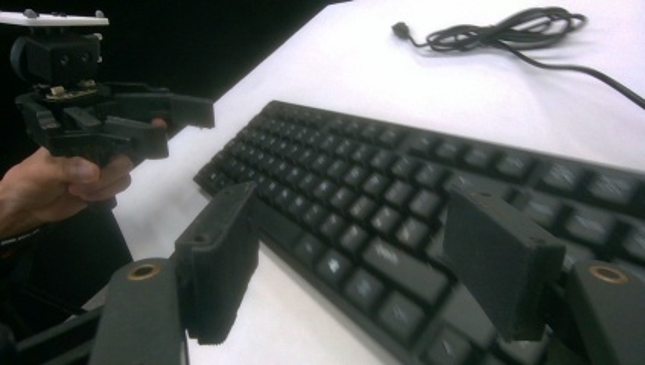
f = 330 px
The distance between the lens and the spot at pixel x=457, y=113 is 10.0 inches.
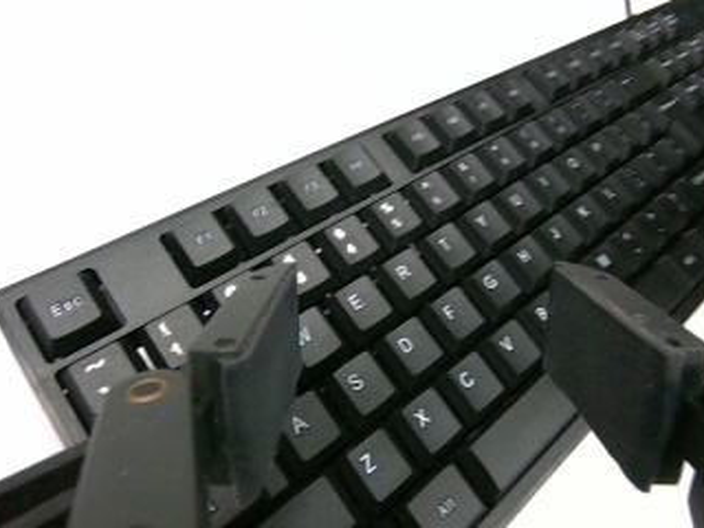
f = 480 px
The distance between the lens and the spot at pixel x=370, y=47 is 9.0 inches.
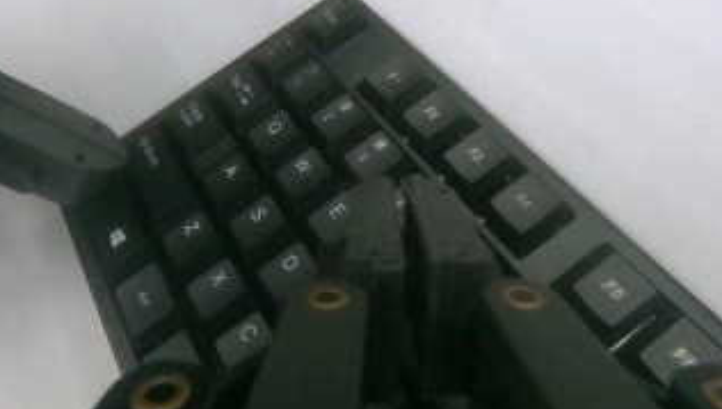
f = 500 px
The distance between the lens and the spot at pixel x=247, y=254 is 5.5 inches.
